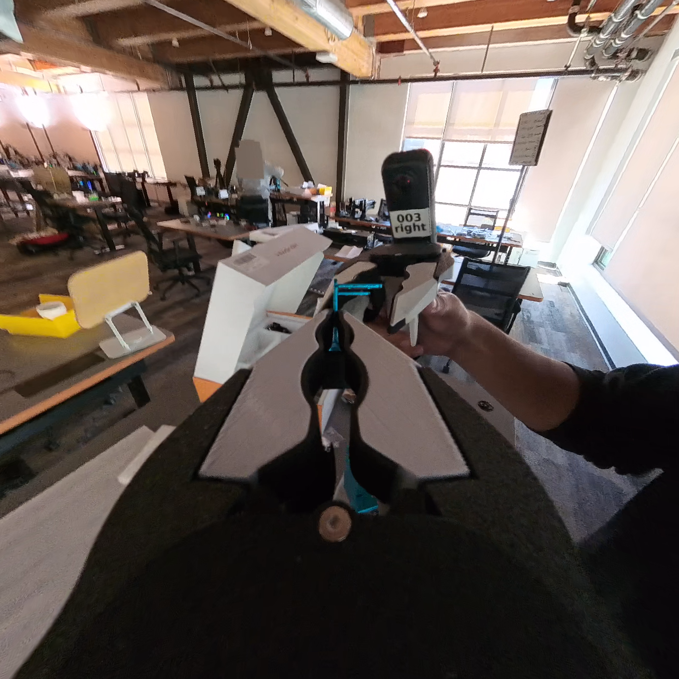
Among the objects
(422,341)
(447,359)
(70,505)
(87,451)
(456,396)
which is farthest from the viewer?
(447,359)

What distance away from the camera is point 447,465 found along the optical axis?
0.216 ft

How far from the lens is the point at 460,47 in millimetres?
4383

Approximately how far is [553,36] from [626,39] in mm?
1086

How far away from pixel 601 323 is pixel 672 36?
144.55 inches

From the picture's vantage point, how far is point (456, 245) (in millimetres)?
3944

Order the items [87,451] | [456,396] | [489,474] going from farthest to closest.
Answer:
[87,451], [456,396], [489,474]

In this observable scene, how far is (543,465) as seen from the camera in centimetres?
176.4

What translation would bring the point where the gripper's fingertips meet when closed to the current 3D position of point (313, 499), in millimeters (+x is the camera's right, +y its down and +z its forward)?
(-44, 284, 327)

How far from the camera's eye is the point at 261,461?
0.066 metres

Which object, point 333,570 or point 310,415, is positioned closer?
point 333,570

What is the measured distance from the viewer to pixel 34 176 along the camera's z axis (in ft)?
14.256

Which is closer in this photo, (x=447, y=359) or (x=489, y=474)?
(x=489, y=474)

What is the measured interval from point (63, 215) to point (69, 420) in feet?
14.315

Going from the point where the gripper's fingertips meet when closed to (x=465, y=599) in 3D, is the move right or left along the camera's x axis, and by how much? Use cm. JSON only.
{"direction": "right", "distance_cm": 1.9}

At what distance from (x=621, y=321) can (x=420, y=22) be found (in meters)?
4.781

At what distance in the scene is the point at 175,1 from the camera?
421.2 centimetres

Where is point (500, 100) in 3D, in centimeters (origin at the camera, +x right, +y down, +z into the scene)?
(265.1, -392.6, 468.8)

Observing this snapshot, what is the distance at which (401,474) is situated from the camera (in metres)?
0.065

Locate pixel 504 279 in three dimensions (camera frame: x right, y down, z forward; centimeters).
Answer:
(121.4, -43.9, 209.6)

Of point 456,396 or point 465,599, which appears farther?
point 456,396

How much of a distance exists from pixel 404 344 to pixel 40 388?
1362mm

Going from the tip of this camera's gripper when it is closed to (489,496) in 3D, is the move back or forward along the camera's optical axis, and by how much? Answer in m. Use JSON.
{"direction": "back", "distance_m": 0.093}

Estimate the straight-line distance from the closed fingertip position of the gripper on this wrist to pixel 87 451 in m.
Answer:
0.646

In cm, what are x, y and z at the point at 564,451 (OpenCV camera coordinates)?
(146.3, 72.9, 185.4)

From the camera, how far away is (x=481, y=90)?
4.713m

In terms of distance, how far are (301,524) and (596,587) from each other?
50.1cm
